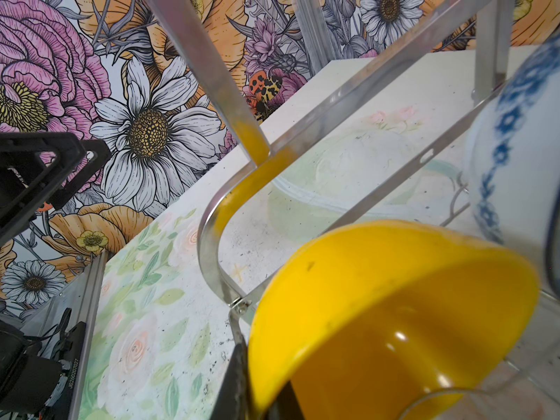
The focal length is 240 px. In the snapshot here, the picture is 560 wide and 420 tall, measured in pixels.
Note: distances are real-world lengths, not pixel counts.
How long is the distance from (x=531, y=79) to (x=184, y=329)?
333 mm

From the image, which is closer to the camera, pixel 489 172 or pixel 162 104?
pixel 489 172

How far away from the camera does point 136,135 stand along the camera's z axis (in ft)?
1.65

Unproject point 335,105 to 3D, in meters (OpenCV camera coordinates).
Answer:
(0.027, -0.049, 0.127)

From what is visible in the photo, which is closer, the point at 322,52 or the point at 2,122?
the point at 2,122

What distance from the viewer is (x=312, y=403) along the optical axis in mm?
107

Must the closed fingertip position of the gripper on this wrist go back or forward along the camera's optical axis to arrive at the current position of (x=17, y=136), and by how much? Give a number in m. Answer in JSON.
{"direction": "forward", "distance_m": 0.033}

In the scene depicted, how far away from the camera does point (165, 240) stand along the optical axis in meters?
0.44

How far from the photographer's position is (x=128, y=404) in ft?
0.81

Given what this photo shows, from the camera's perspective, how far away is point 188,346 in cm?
26.1

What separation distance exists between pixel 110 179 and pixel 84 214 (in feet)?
0.33

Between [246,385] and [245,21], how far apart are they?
0.64m

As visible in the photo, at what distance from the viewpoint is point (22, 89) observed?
39.1 centimetres

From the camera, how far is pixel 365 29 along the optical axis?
0.52 meters

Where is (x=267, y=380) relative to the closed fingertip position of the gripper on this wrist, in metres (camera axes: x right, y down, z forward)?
(0.008, -0.012, -0.030)

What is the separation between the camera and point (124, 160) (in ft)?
1.67

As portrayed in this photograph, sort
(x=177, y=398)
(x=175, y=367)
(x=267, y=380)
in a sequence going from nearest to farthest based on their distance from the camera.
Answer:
1. (x=267, y=380)
2. (x=177, y=398)
3. (x=175, y=367)

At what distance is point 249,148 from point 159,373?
11.05 inches

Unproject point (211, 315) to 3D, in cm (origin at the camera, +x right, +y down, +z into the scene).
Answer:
(-8.5, 12.1, 27.5)

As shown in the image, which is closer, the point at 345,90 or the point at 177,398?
the point at 345,90

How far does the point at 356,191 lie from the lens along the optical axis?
0.29m

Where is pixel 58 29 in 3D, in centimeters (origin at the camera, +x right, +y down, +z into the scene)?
(-38.7, -29.6, 38.9)

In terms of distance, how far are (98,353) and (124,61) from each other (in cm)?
49.6

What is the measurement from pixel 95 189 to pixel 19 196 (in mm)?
465

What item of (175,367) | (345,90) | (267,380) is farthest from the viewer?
(175,367)

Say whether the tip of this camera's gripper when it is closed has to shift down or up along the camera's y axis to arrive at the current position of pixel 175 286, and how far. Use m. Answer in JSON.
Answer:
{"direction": "down", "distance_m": 0.055}

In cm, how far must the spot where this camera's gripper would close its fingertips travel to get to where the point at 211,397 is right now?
17.5
